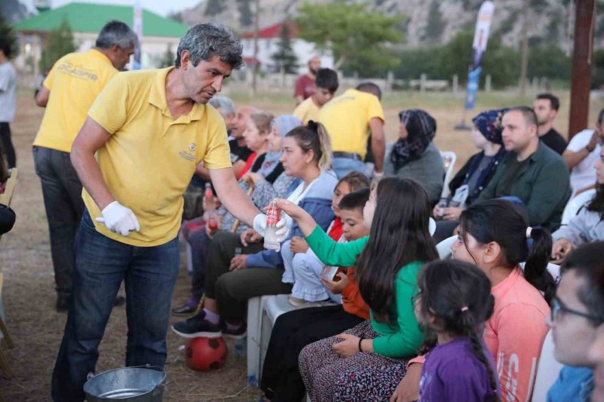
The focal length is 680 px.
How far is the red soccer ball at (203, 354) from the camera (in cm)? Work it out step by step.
Opposite edges: (184, 353), (226, 353)
True size ~ 27.1 cm
Size in pixels = 226 - 184 = 42 px
Distance from the camera = focal length * true size / size in pixels = 680 * 27.1 / 42 = 438.8 cm
